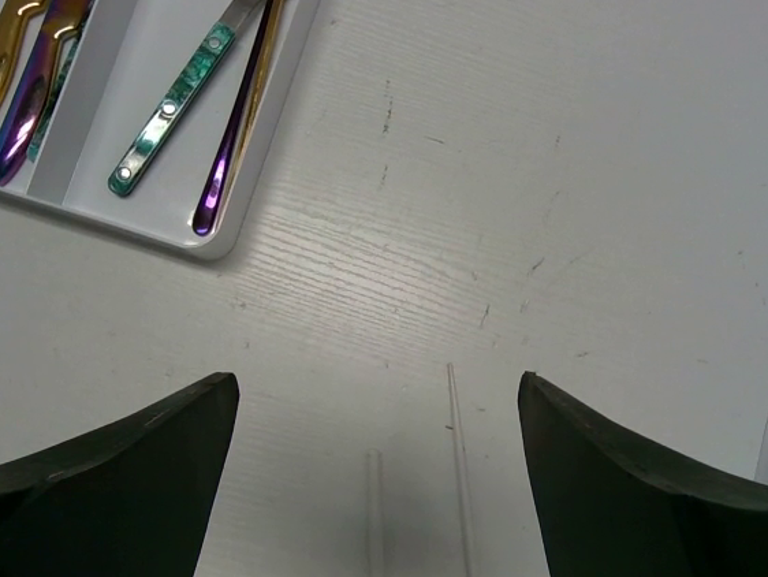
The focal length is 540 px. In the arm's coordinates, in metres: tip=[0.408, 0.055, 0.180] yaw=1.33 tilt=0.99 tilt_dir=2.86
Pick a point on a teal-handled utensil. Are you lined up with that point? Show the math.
Teal-handled utensil: pixel (171, 111)
Spot straight below the gripper: (372, 384)
Gap right in the picture: about -0.117 m
Gap up in the picture: about 0.155 m
Picture right, in the arm's axes = (cos(yaw), sin(yaw)) = (cos(1.33), sin(1.33)) = (0.238, 0.971)
Picture up, in the arm's axes = (-sin(yaw), cos(yaw)) = (-0.971, 0.238)
Move = gap right * picture right + gap up * picture up = -0.117 * (0.238, 0.971) + 0.155 * (-0.971, 0.238) = (-0.178, -0.077) m
Target = tip + move = (0.408, 0.055) + (-0.178, -0.077) = (0.230, -0.022) m
Distance to move = sqrt((-0.178)^2 + (-0.077)^2) = 0.194 m
Lined up (within 0.02 m)? 0.194 >= 0.02, so no
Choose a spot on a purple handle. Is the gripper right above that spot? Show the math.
Purple handle: pixel (223, 164)
Spot straight below the gripper: (372, 384)
Gap right in the picture: about -0.089 m
Gap up in the picture: about 0.127 m
Picture right, in the arm's axes = (cos(yaw), sin(yaw)) = (cos(1.33), sin(1.33)) = (0.238, 0.971)
Picture up, in the arm's axes = (-sin(yaw), cos(yaw)) = (-0.971, 0.238)
Move = gap right * picture right + gap up * picture up = -0.089 * (0.238, 0.971) + 0.127 * (-0.971, 0.238) = (-0.144, -0.056) m
Target = tip + move = (0.408, 0.055) + (-0.144, -0.056) = (0.264, -0.001) m
Distance to move = sqrt((-0.144)^2 + (-0.056)^2) = 0.155 m
Lined up (within 0.02 m)? 0.155 >= 0.02, so no
